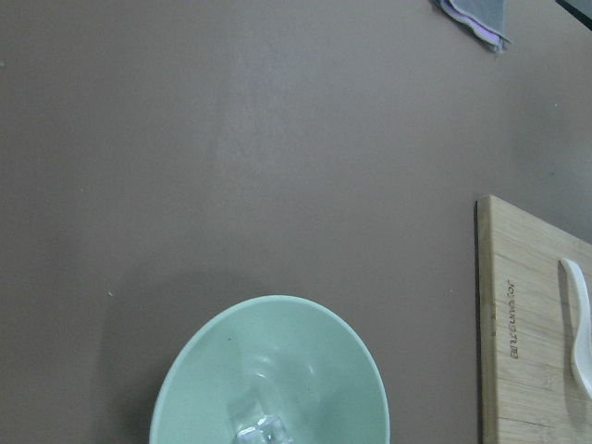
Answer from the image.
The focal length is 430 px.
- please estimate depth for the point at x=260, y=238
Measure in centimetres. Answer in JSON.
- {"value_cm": 30.4}
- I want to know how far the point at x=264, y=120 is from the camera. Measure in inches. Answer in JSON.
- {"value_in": 13.2}
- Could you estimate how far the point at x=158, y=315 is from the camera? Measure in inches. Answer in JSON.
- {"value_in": 10.1}
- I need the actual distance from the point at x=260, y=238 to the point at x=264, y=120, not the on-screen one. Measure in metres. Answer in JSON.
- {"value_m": 0.095}
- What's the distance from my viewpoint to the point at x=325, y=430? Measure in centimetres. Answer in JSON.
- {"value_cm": 27.1}
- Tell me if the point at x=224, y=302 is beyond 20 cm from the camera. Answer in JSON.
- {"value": true}
